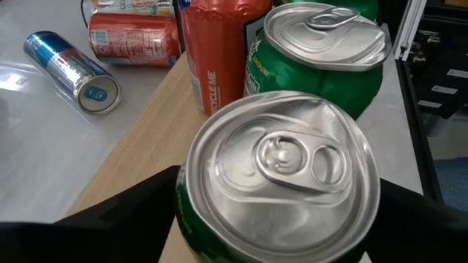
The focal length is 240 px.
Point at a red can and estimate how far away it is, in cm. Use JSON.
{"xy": [134, 39], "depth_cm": 29.6}
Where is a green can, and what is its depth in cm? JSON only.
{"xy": [316, 55], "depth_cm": 9.6}
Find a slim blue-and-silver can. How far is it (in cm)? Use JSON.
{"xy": [86, 83], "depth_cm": 25.1}
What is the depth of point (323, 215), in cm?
6.5
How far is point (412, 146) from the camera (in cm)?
27.4
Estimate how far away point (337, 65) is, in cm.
9.1
